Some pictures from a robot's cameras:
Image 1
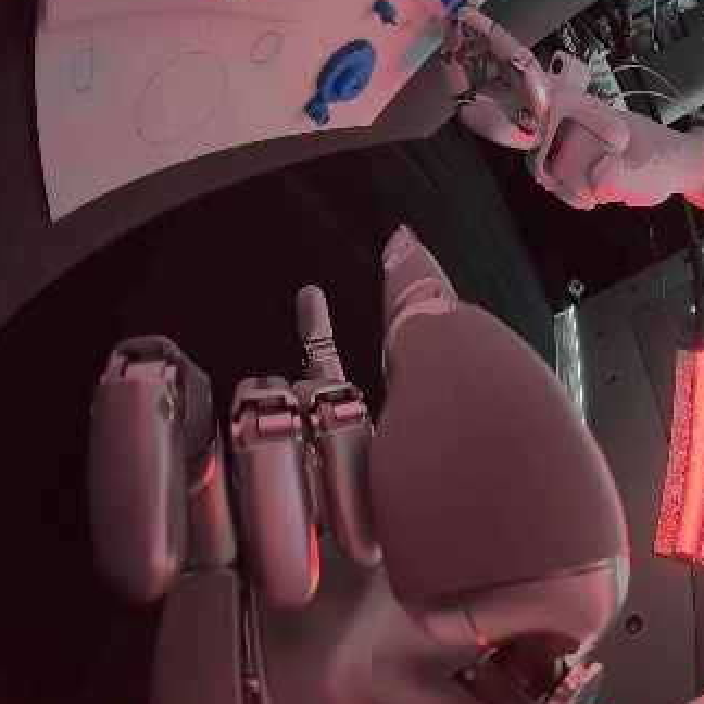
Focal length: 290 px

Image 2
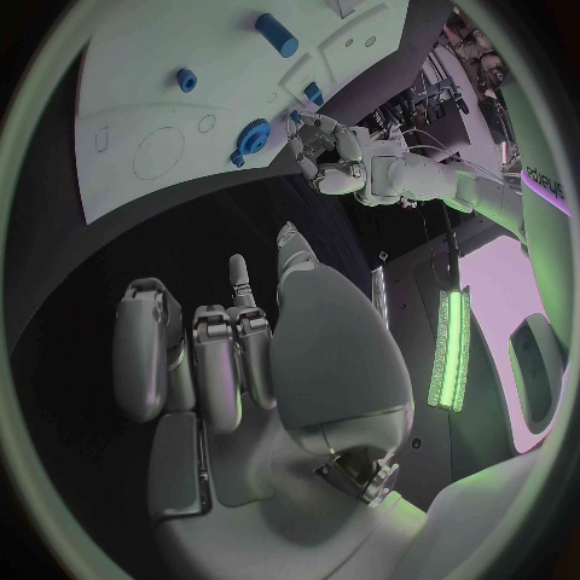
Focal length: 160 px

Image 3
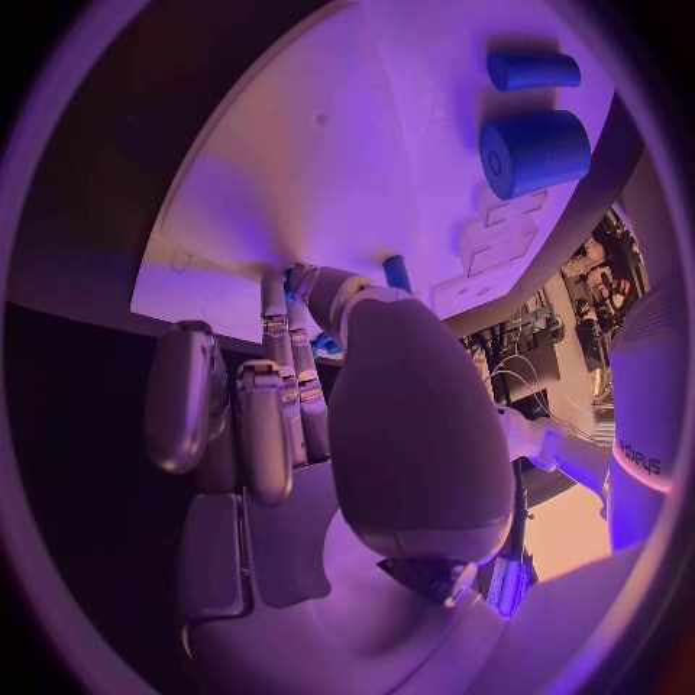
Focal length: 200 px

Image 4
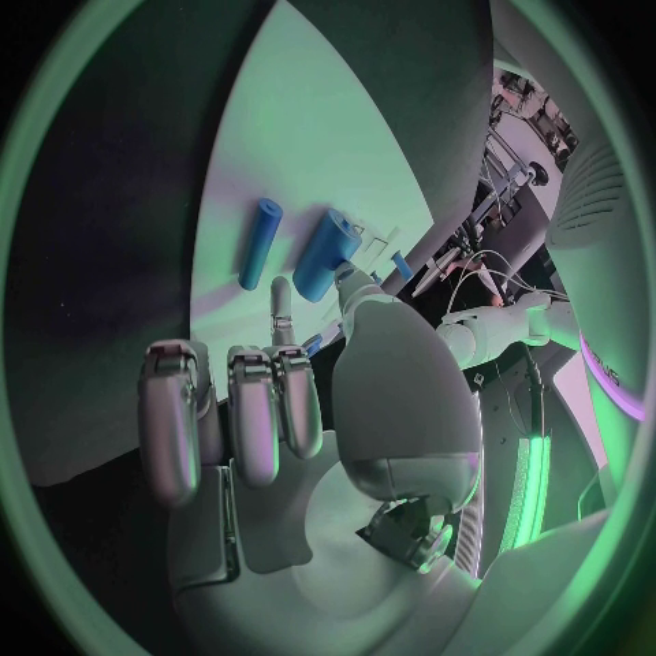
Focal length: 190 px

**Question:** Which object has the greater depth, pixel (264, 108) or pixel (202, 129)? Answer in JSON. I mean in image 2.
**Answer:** {"value": "pixel (264, 108)"}

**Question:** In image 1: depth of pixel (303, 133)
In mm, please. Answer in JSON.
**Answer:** {"value_mm": 301}

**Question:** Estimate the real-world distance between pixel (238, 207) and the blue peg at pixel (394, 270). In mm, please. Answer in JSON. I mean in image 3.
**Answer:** {"value_mm": 100}

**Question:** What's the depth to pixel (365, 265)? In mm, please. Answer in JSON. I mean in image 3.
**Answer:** {"value_mm": 152}

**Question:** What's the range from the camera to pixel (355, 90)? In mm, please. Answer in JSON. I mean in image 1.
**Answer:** {"value_mm": 239}

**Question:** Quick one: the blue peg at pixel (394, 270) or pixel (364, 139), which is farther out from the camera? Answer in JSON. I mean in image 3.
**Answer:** {"value": "blue peg at pixel (394, 270)"}

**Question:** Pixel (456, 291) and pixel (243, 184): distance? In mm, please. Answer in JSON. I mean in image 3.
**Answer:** {"value_mm": 241}

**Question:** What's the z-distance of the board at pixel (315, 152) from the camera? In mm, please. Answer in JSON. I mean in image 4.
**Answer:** {"value_mm": 86}

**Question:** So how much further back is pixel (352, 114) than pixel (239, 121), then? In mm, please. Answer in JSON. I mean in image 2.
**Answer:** {"value_mm": 215}

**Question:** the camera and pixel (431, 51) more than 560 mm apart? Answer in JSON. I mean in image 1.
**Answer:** {"value": false}

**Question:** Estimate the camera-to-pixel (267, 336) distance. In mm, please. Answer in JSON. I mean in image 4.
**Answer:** {"value_mm": 227}

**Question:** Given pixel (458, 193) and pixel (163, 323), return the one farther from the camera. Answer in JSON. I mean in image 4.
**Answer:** {"value": "pixel (458, 193)"}

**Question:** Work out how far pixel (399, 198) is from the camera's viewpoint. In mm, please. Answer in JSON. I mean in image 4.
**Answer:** {"value_mm": 172}

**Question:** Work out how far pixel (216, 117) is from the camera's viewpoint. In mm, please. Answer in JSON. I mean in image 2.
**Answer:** {"value_mm": 142}

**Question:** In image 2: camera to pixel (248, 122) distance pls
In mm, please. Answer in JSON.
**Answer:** {"value_mm": 187}

